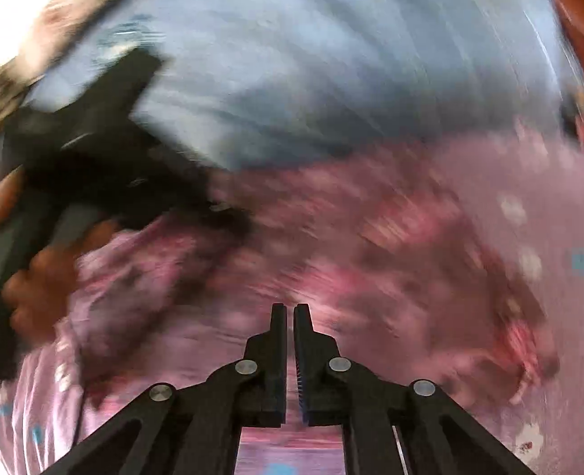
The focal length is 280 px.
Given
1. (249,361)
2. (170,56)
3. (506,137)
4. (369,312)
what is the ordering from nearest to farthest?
(249,361), (369,312), (506,137), (170,56)

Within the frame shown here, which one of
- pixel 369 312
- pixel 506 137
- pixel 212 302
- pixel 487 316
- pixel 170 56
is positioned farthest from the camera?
pixel 170 56

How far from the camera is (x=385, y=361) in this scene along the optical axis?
4.84 inches

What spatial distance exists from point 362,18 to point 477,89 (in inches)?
6.47

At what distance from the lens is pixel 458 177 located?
0.708 ft

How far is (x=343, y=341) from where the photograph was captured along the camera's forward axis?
0.142 meters

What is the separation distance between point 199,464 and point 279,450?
0.084 meters

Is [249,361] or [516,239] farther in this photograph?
[516,239]

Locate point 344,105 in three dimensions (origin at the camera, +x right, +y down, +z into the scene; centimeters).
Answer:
(6.3, -15.6, 29.6)

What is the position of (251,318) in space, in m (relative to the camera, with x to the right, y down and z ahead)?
(-0.027, 0.054, 0.177)

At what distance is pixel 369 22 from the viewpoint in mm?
241

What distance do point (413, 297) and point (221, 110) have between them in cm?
31.5

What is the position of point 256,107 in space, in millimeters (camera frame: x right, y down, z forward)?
(-44, -163, 316)

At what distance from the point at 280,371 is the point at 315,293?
0.322 ft

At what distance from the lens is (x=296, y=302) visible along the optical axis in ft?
0.573

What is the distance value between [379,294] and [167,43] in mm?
405

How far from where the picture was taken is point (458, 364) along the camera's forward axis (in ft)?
0.350

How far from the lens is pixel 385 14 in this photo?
9.11 inches

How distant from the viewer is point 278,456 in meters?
0.102

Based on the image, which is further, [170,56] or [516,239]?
[170,56]

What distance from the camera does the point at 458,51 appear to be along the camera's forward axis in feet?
0.755

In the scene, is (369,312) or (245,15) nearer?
(369,312)

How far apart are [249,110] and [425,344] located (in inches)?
12.47
